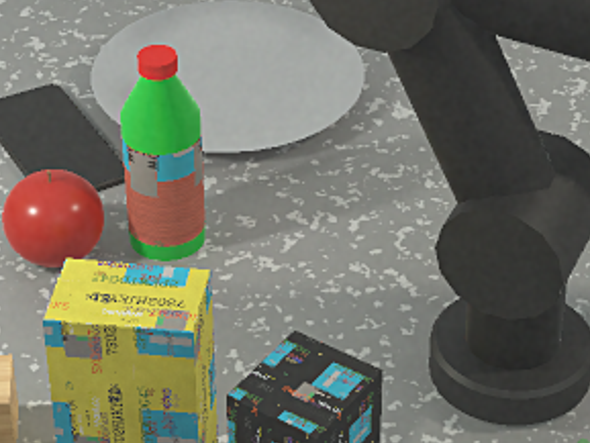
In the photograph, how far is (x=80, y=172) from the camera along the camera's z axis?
162.1 cm

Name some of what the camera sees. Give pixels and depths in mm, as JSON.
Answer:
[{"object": "phone", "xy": [52, 135], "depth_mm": 1663}]

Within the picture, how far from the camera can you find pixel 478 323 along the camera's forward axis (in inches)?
54.20

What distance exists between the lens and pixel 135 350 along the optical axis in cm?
123.7

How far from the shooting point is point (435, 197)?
160.6 cm

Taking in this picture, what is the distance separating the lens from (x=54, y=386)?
4.160 ft

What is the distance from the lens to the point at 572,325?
1.422 m
